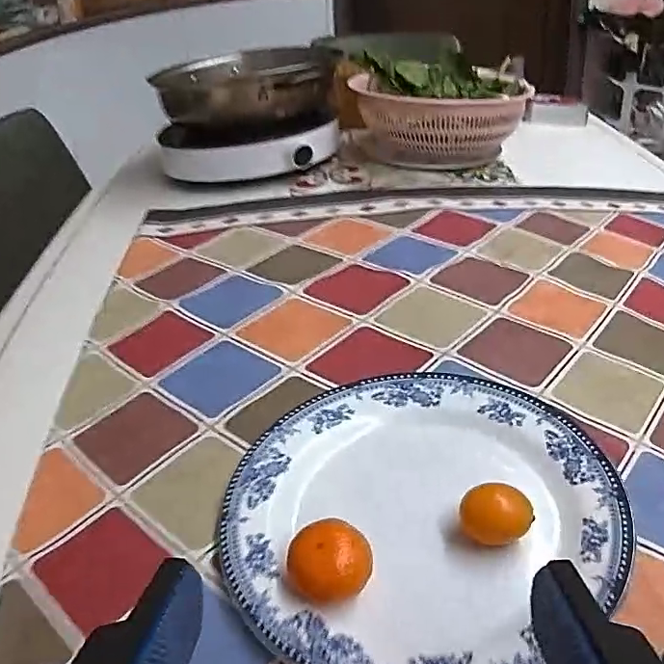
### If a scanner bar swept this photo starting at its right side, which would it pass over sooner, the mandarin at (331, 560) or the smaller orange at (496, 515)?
the smaller orange

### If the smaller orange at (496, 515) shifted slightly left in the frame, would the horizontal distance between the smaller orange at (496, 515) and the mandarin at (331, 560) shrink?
yes

